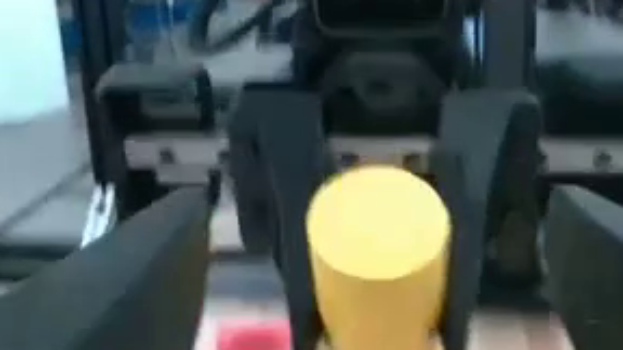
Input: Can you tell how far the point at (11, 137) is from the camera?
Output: 3.976 metres.
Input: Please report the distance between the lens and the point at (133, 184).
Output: 0.241 metres.
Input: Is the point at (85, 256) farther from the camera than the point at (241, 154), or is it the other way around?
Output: The point at (241, 154).
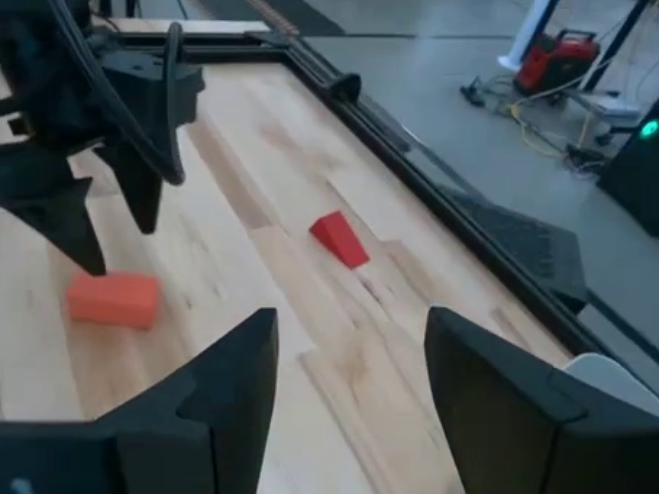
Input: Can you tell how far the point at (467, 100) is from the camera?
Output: 3.273 metres.
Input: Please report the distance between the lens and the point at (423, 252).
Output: 0.505 metres.
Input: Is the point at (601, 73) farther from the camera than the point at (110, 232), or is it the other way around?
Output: The point at (601, 73).
